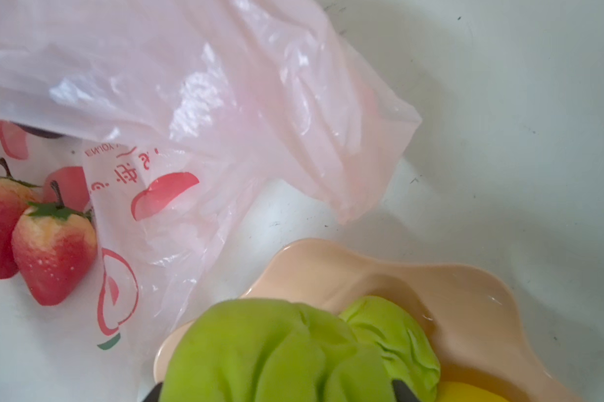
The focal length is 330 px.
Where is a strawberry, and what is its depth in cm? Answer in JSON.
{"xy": [54, 231], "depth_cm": 24.2}
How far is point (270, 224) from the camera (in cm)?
25.5
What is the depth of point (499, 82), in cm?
24.4
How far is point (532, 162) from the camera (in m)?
0.23
